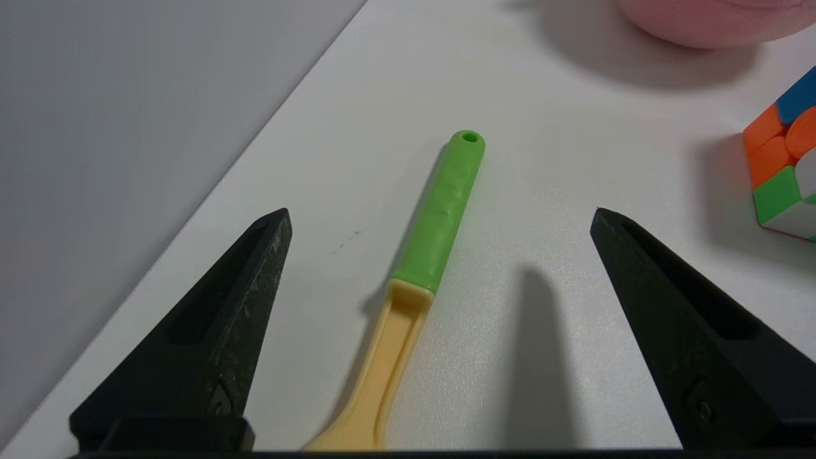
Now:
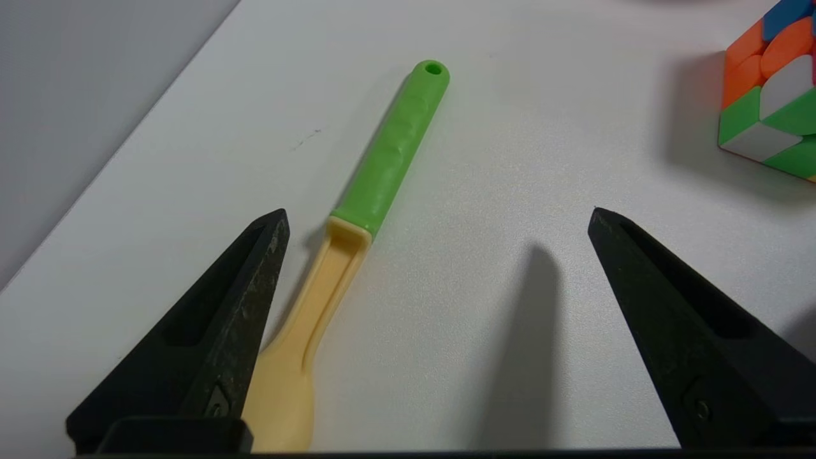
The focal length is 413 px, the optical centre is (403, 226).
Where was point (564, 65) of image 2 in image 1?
[592, 153]
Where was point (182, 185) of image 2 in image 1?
hidden
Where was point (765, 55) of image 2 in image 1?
[789, 136]
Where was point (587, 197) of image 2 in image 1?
hidden
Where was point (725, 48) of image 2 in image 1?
[741, 131]
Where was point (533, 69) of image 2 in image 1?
[563, 158]
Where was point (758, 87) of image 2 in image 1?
[790, 166]
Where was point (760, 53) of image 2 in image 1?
[782, 135]
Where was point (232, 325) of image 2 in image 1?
on the gripper
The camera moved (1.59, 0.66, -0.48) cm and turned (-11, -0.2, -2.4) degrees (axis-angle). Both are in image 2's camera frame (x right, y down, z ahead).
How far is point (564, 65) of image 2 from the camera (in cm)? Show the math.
Same point in image 1: (592, 153)
Lens distortion: small
With the camera's turn undone = (592, 153) rotated by (11, 0.2, 2.4) degrees = (609, 76)
Parallax in x = 609 - 564 = 45 px
Pixels from centre = 609 - 403 = 206 px
Depth = (focal length * move right - pixels from centre * move ahead) / parallax = (413 * 1.59 - 206 * (-0.48)) / 45 = (656.67 - (-98.88)) / 45 = 755.55 / 45 = 16.8 cm
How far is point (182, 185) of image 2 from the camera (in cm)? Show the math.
Same point in image 1: hidden, so can't triangulate
Depth by eye ≈ 13.5 cm
